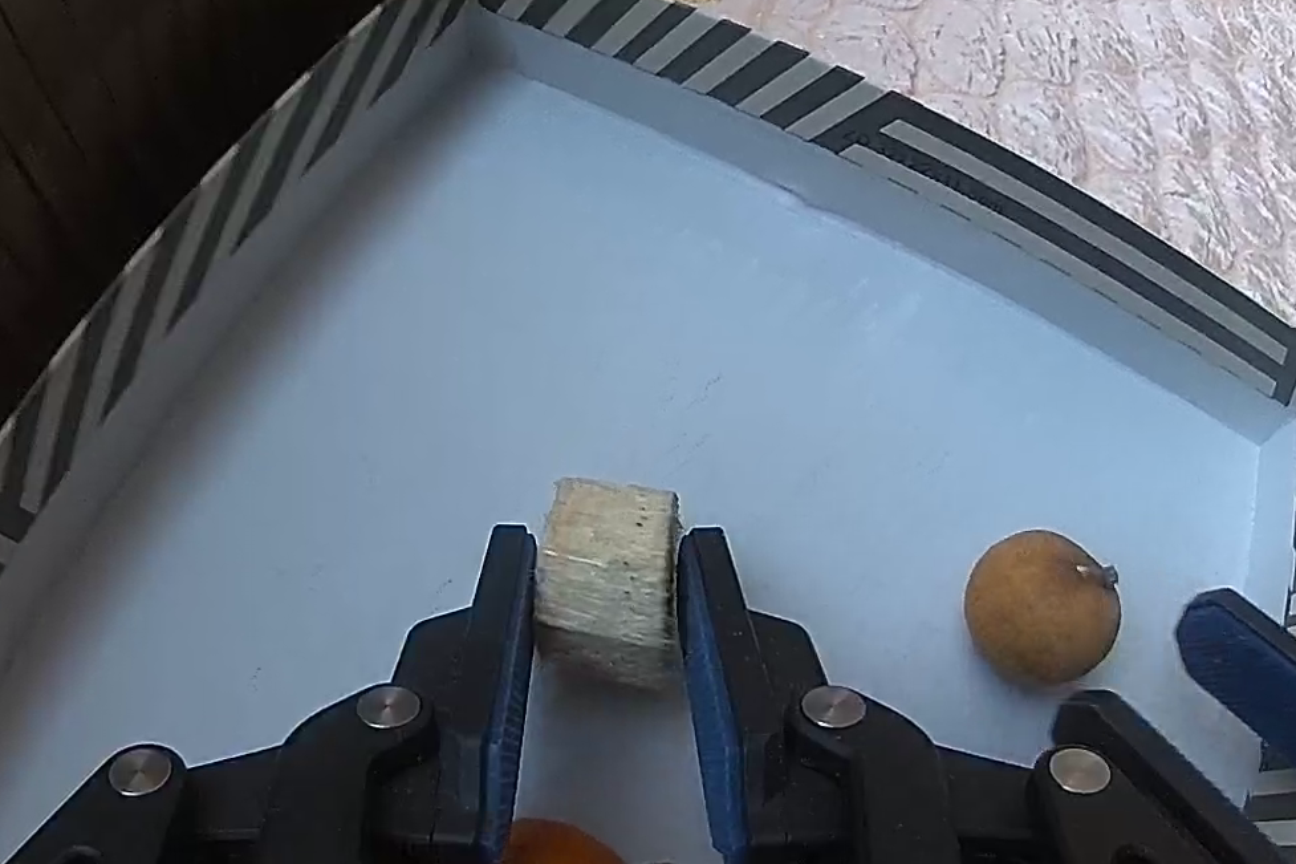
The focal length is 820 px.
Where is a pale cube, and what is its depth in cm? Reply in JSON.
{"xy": [609, 600], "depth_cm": 10.7}
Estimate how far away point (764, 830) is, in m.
0.066
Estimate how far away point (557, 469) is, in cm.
14.4
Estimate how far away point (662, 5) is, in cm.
15.3
